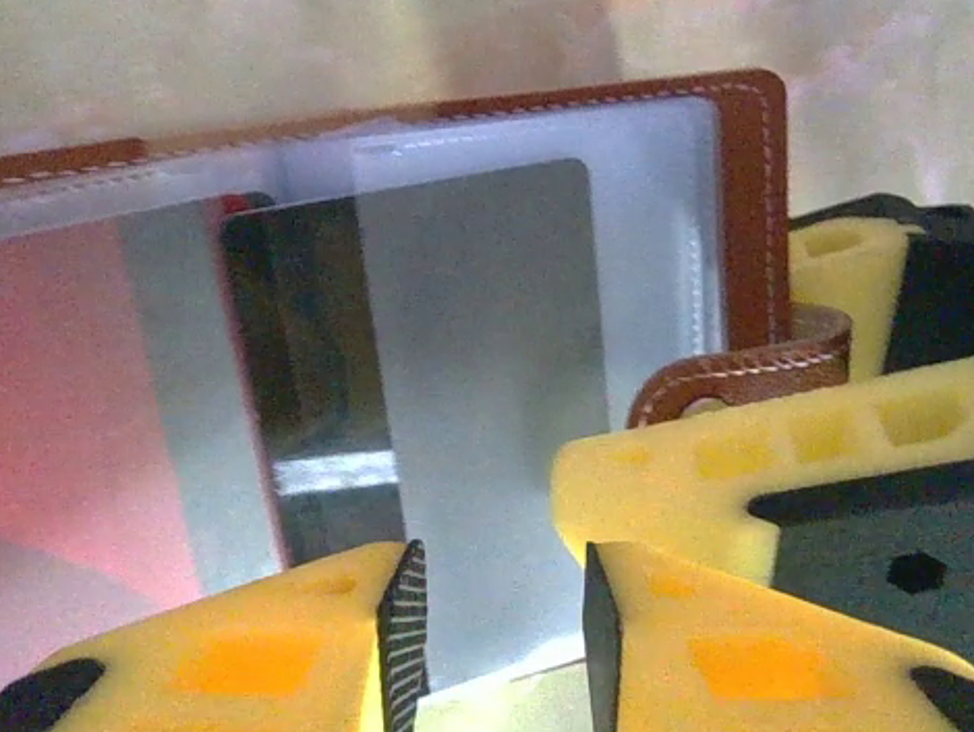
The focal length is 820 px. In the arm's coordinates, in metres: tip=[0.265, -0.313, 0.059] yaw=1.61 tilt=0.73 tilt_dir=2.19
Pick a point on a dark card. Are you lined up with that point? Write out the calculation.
Dark card: at (307, 382)
Going straight down, the gripper lands at: (371, 450)
Offset right in the picture ≈ -0.010 m
Offset up in the picture ≈ 0.011 m
Picture right, in the arm's axes = (cos(yaw), sin(yaw)) = (cos(1.61), sin(1.61)) = (-0.039, 0.999)
Picture up, in the arm's axes = (-sin(yaw), cos(yaw)) = (-0.999, -0.039)
Move = offset right × picture right + offset up × picture up = -0.010 × (-0.039, 0.999) + 0.011 × (-0.999, -0.039) = (-0.011, -0.010) m
New position = tip + move = (0.265, -0.313) + (-0.011, -0.010) = (0.254, -0.323) m
Length of the move = √((-0.011)² + (-0.010)²) = 0.015 m
Lined up (within 0.02 m)? 0.015 < 0.02, so yes
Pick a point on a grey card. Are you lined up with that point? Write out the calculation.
Grey card: at (473, 382)
Going straight down, the gripper lands at: (371, 450)
Offset right in the picture ≈ 0.015 m
Offset up in the picture ≈ 0.009 m
Picture right, in the arm's axes = (cos(yaw), sin(yaw)) = (cos(1.61), sin(1.61)) = (-0.039, 0.999)
Picture up, in the arm's axes = (-sin(yaw), cos(yaw)) = (-0.999, -0.039)
Move = offset right × picture right + offset up × picture up = 0.015 × (-0.039, 0.999) + 0.009 × (-0.999, -0.039) = (-0.010, 0.015) m
New position = tip + move = (0.265, -0.313) + (-0.010, 0.015) = (0.255, -0.298) m
Length of the move = √((-0.010)² + 0.015²) = 0.018 m
Lined up (within 0.02 m)? 0.018 < 0.02, so yes
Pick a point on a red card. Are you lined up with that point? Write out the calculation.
Red card: at (17, 403)
Going straight down, the gripper lands at: (371, 450)
Offset right in the picture ≈ -0.045 m
Offset up in the picture ≈ 0.013 m
Picture right, in the arm's axes = (cos(yaw), sin(yaw)) = (cos(1.61), sin(1.61)) = (-0.039, 0.999)
Picture up, in the arm's axes = (-sin(yaw), cos(yaw)) = (-0.999, -0.039)
Move = offset right × picture right + offset up × picture up = -0.045 × (-0.039, 0.999) + 0.013 × (-0.999, -0.039) = (-0.011, -0.045) m
New position = tip + move = (0.265, -0.313) + (-0.011, -0.045) = (0.254, -0.358) m
Length of the move = √((-0.011)² + (-0.045)²) = 0.046 m
Lined up (within 0.02 m)? 0.046 ≥ 0.02, so no
